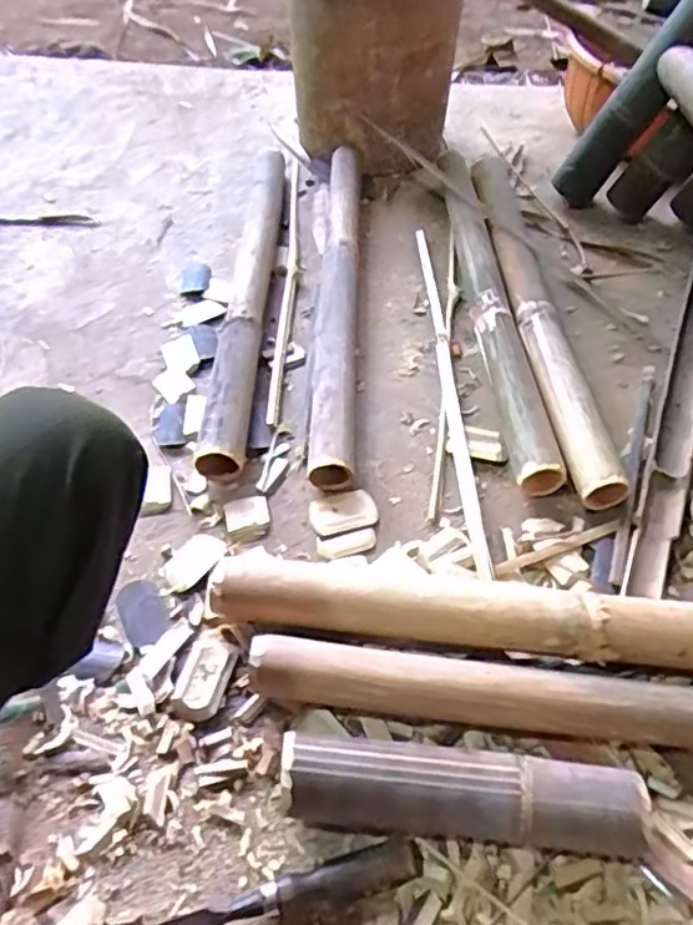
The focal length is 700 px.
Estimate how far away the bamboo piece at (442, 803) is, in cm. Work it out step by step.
Opposite edges: (281, 778), (649, 813)
True size ~ 27.6 cm
Apparent size = sqrt((649 - 281)**2 + (813 - 778)**2) = 370 px
Distance = focal length * true size / apparent size = 700 * 27.6 / 370 = 52.2 cm
